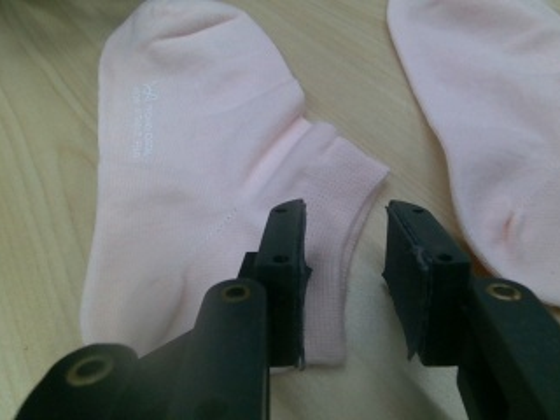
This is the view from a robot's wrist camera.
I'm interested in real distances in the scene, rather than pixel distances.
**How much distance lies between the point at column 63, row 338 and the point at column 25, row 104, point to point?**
11.4 centimeters

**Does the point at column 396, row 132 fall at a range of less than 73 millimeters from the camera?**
no

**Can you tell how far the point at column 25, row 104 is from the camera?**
17.6 centimeters

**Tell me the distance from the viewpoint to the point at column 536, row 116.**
13.2 centimeters

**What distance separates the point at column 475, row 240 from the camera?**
11.1 centimeters

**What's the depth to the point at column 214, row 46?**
17.2 centimeters

